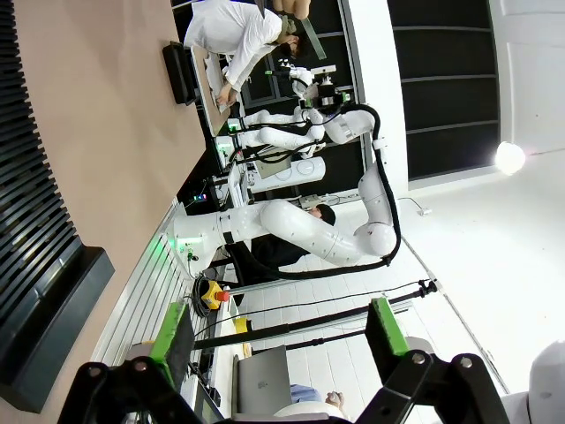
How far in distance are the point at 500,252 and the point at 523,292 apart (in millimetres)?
768

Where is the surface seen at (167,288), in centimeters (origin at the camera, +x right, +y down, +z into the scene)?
(-32.3, 20.1, 84.5)

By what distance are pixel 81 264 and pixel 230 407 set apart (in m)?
0.92

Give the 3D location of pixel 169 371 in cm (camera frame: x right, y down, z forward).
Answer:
(-4.1, 5.6, 10.2)

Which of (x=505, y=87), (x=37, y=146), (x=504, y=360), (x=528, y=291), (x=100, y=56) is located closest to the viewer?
(x=37, y=146)

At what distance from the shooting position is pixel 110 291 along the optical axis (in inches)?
13.73

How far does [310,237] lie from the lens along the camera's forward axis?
0.96 metres

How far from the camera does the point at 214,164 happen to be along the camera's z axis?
195.1 centimetres

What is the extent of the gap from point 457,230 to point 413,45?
296.9 cm

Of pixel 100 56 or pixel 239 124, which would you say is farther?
pixel 239 124

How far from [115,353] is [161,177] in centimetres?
36.6

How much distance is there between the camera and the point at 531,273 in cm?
303.2

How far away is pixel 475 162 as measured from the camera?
5275 millimetres

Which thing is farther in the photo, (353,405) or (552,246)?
(552,246)

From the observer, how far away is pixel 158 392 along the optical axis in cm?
8.4

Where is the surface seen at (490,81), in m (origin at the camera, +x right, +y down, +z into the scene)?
(3.784, -2.454, 4.558)

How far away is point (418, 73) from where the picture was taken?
4.50 metres

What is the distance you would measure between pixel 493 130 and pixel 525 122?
2.710 feet

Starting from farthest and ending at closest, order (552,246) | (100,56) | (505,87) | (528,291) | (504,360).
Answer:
1. (505,87)
2. (552,246)
3. (528,291)
4. (504,360)
5. (100,56)

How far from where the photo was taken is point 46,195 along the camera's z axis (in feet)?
0.76

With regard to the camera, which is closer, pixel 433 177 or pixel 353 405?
pixel 353 405

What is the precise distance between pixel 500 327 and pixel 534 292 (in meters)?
0.73

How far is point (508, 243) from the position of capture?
11.726ft
